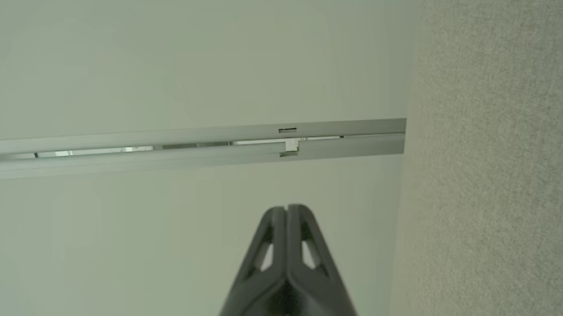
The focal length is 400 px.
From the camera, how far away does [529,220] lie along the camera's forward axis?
0.628 ft

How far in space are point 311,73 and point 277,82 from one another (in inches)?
1.87

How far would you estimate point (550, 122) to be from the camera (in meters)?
0.176

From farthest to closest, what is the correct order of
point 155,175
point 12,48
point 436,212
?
point 155,175, point 12,48, point 436,212

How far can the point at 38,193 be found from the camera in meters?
0.586

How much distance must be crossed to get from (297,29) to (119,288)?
0.492 metres

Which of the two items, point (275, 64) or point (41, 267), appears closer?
point (275, 64)

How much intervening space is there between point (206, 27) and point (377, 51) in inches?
9.23

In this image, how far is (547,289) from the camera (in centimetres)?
18.0

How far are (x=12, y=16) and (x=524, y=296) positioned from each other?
565 mm

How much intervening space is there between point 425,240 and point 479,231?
8.1cm

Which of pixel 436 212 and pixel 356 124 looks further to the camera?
pixel 356 124

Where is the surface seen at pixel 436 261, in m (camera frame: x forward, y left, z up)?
(0.293, -0.114, -0.076)

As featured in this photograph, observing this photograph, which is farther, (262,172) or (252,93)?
(262,172)

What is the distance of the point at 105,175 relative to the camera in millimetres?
590

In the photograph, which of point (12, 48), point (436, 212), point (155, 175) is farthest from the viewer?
point (155, 175)

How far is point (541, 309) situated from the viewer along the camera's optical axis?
0.184 metres

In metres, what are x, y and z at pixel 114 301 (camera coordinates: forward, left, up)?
(0.663, 0.281, -0.243)

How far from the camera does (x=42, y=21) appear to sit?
47.6cm

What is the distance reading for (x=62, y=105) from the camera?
51.9cm

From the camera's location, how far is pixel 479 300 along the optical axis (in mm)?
235

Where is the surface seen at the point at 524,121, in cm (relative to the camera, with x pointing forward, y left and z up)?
(19.3, -11.5, 1.7)
